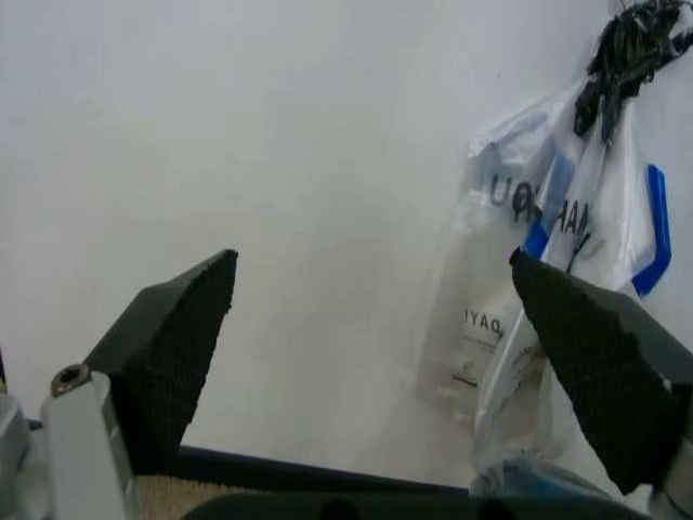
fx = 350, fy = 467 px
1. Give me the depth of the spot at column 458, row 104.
Approximately 443 mm
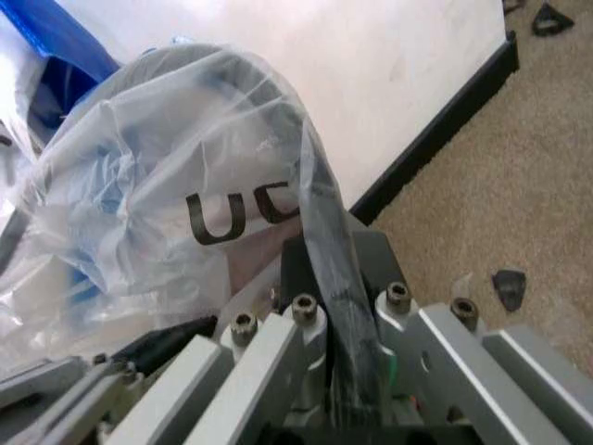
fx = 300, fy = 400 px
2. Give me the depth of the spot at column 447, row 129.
Approximately 513 mm
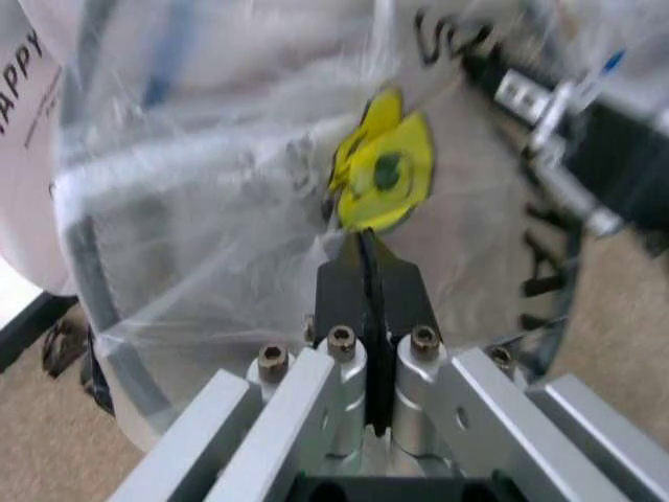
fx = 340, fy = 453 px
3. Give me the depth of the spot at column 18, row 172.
Approximately 240 mm
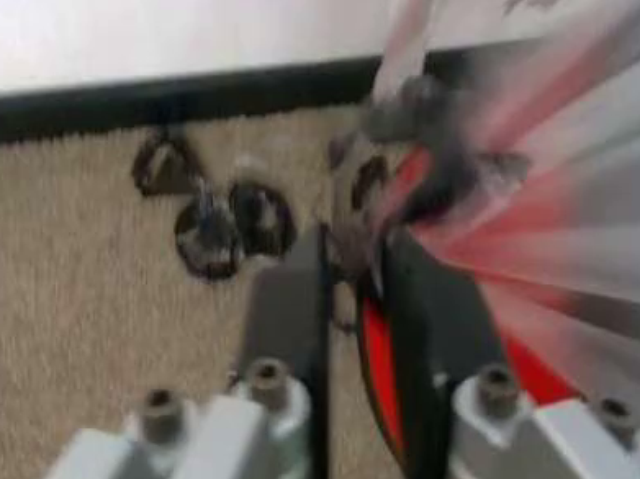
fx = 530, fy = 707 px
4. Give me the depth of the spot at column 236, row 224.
Approximately 497 mm
